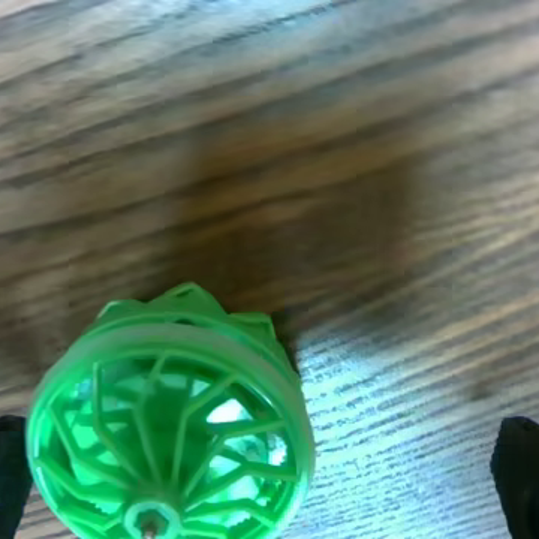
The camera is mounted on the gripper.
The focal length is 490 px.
alignment offset from the gripper's centerline to the green cap at pixel 172,436:
Left: 0.5 inches, up: 0.5 inches
